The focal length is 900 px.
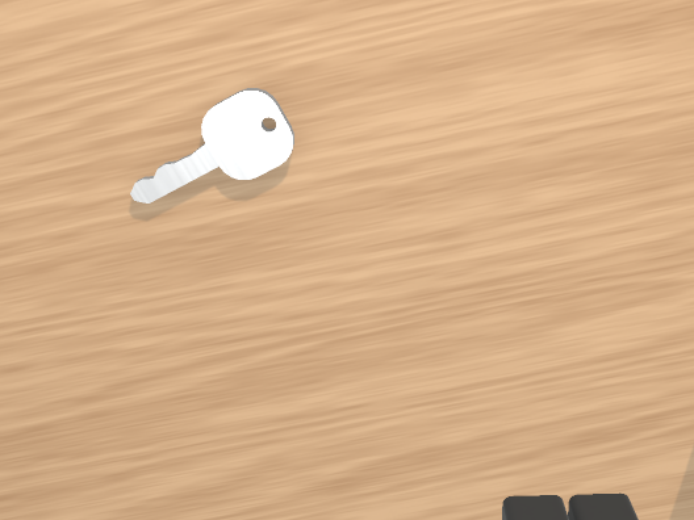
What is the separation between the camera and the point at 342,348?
0.265m

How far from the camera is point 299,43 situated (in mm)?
235

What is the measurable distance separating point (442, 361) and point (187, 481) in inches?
3.50

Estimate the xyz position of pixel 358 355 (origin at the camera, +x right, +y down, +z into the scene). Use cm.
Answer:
(0.3, 2.8, 26.6)

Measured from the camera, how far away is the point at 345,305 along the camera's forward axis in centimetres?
26.1

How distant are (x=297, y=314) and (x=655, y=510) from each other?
12.9 cm

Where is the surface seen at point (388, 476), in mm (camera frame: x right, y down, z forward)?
(13, 67, 280)

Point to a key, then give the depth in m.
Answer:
(228, 145), 0.241 m

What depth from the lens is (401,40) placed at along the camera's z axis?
0.767 feet

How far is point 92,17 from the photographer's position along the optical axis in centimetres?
23.5

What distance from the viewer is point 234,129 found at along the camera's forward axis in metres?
0.240

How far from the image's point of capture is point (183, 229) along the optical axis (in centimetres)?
25.4

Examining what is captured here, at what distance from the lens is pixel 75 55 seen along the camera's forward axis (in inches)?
9.38
